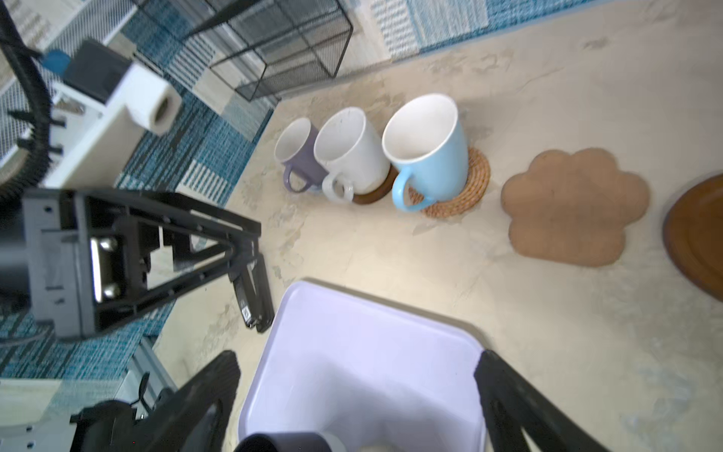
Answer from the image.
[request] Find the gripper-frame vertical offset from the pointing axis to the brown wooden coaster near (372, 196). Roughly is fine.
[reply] down 6 cm
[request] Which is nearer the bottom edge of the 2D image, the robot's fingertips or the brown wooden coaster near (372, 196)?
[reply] the robot's fingertips
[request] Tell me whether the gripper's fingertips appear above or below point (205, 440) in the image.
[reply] above
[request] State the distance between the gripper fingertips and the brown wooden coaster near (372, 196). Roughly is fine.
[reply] 32 cm
